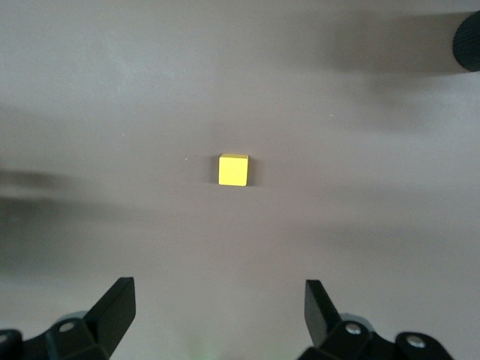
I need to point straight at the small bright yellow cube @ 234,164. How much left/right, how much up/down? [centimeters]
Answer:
Right: 0.1 centimetres; up: 4.8 centimetres.
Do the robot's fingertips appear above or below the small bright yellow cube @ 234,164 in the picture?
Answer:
Below.
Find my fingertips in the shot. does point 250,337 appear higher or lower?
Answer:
Lower.
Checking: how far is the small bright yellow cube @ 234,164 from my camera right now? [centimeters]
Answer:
Around 51.3 centimetres.
